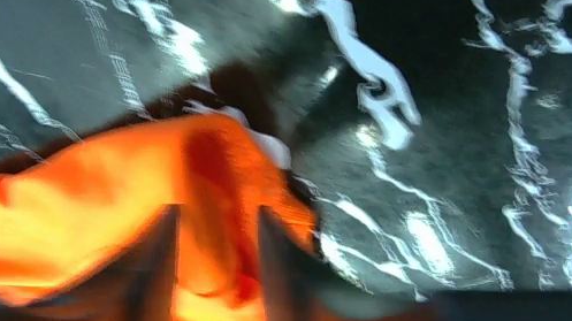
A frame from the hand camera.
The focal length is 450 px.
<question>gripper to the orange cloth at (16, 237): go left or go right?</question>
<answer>Compared with the jaws, the orange cloth at (16, 237) is off to the left.</answer>
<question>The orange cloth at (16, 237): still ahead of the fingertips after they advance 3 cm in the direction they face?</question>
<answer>yes</answer>
